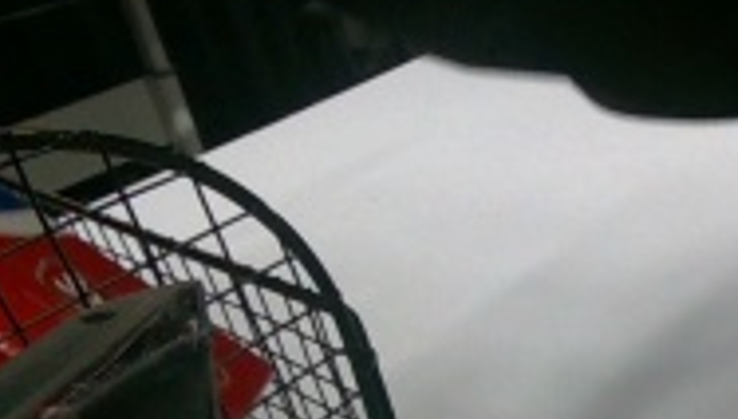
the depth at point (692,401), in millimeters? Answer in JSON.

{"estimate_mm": 287}

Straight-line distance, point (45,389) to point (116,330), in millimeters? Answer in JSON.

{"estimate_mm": 10}

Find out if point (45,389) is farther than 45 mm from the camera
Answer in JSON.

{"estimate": true}

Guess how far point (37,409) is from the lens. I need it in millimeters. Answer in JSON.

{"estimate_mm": 69}

